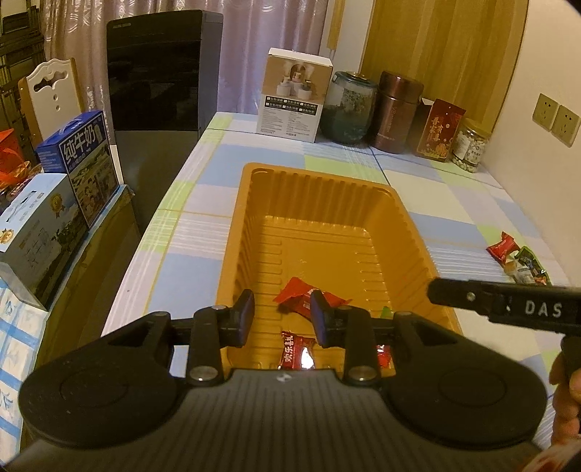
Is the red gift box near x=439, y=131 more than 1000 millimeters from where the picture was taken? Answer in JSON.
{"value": false}
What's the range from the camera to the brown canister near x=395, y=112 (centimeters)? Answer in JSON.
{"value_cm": 56.2}
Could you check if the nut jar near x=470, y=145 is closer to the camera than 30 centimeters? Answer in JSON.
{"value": false}
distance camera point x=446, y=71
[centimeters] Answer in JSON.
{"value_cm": 55.3}
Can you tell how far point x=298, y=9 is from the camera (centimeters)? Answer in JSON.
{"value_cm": 106.0}
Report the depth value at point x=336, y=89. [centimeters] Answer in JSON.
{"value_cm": 54.2}
